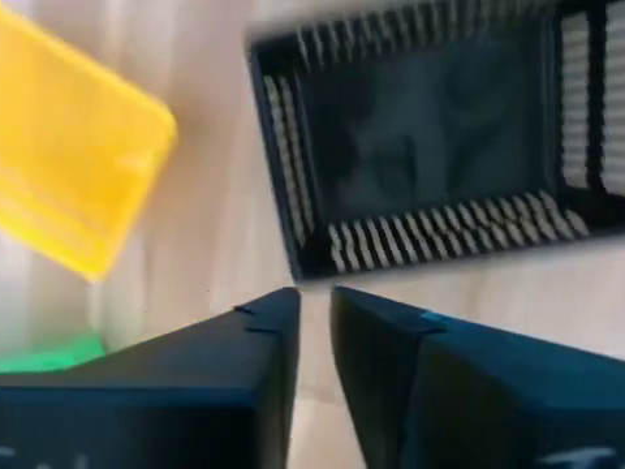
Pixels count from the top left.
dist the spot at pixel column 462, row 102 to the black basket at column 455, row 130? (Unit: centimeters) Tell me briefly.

1.6 cm or so.

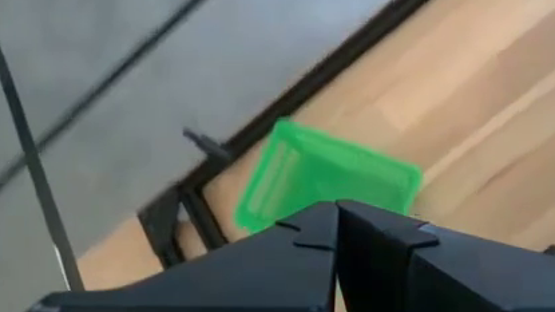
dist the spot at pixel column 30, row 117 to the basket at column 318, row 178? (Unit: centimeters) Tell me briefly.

186.9 cm or so.

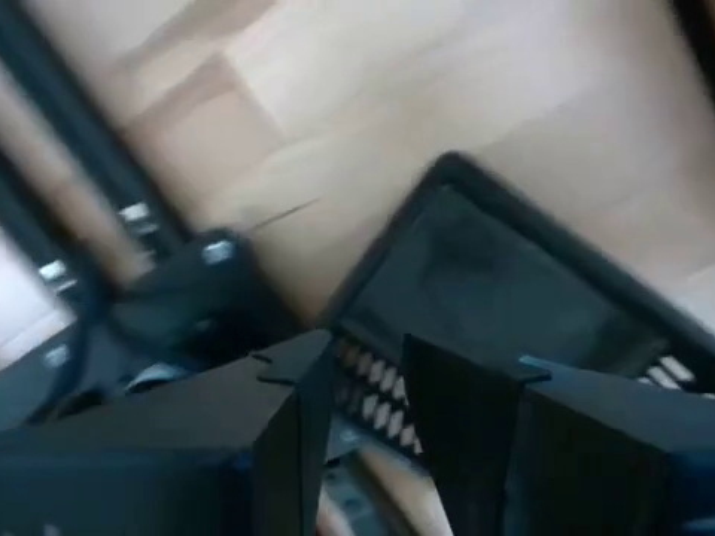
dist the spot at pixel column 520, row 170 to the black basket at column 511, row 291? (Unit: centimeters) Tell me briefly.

5.3 cm or so.

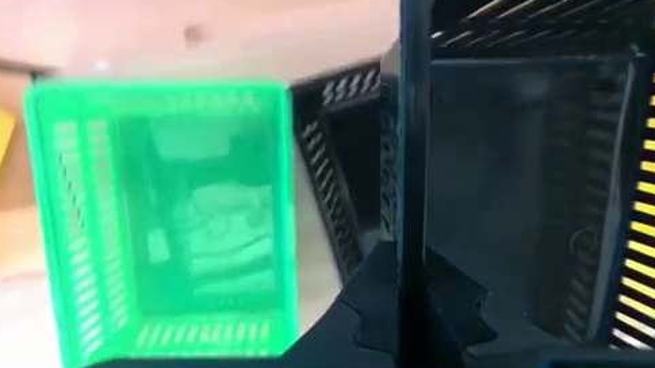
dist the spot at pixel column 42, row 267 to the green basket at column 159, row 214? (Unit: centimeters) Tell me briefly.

9.2 cm or so.

